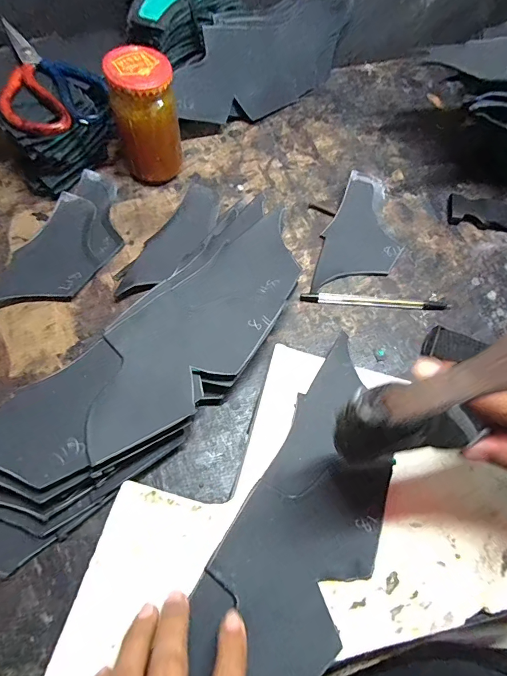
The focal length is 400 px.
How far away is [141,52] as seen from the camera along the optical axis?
36.4 cm

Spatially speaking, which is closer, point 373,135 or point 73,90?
point 73,90

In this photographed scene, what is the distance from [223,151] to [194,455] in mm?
353

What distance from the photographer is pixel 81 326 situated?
365mm

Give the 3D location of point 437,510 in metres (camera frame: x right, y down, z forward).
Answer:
(0.131, 0.123, 0.287)

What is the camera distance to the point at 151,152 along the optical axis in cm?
41.0

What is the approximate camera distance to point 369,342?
371 mm

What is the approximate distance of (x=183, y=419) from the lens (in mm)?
296

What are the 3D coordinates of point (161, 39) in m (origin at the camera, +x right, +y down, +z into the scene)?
(-0.091, -0.296, 0.398)

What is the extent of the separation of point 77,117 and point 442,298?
39.6cm

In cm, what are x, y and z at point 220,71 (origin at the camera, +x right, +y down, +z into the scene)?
(-3.8, -30.4, 45.8)

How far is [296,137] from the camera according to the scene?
0.49 m

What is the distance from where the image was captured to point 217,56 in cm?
45.2

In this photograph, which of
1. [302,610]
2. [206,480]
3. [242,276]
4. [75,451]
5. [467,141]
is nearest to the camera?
[302,610]

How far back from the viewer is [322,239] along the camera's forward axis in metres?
0.42

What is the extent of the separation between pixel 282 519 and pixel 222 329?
0.15 m

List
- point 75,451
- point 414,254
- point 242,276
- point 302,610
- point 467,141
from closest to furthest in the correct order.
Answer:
point 302,610, point 75,451, point 242,276, point 414,254, point 467,141

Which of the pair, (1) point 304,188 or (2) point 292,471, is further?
(1) point 304,188

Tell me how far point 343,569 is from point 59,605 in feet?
0.62

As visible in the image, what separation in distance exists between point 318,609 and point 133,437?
0.16m

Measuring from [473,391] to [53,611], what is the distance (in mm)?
293

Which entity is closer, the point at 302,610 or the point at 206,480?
the point at 302,610

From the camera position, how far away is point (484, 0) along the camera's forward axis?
0.57 meters
